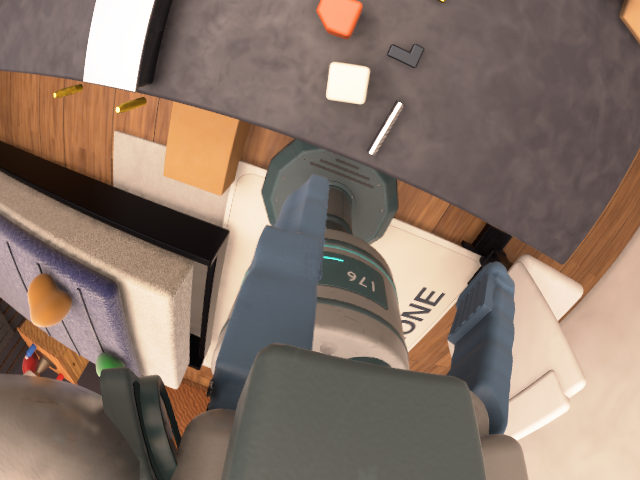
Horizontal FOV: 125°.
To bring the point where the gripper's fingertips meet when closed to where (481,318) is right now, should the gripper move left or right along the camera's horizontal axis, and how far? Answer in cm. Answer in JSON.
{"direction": "right", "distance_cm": 7.1}

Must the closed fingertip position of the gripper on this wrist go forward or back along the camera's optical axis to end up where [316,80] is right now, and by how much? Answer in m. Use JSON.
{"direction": "forward", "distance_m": 0.213}

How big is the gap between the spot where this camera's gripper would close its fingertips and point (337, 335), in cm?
25.4

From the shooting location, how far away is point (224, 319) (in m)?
1.796

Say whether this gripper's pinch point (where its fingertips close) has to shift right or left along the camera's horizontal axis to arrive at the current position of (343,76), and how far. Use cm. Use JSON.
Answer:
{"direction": "right", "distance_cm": 2.8}

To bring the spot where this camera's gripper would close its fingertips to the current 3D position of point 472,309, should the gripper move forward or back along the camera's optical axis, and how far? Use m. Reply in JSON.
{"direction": "back", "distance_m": 0.033}

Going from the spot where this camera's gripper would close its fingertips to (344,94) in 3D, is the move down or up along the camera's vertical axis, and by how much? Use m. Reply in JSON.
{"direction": "up", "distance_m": 0.161}

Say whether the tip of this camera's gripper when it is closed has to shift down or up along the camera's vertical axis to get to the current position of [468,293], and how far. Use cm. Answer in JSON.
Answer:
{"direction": "down", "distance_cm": 4.7}

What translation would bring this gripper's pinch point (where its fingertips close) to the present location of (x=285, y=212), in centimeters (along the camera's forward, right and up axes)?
(-2.8, -1.5, -0.6)

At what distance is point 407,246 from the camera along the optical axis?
4.437ft

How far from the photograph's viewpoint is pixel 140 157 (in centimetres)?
121.2

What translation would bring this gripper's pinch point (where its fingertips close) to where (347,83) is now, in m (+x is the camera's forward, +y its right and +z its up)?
(0.169, 0.033, 0.172)

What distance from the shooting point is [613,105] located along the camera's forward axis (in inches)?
11.47

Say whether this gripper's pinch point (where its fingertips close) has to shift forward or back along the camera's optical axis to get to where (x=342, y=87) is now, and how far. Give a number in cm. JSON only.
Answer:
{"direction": "forward", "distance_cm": 17.2}

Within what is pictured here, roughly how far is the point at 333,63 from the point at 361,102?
0.197 ft

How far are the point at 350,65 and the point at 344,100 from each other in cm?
4.6

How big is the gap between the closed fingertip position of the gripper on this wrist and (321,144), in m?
0.294

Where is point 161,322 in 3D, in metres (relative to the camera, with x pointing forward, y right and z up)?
(1.089, -0.677, -0.353)

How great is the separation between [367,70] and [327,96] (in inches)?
2.35

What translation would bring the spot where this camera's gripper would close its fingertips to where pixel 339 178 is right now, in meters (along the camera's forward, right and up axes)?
(0.861, 0.068, 0.199)
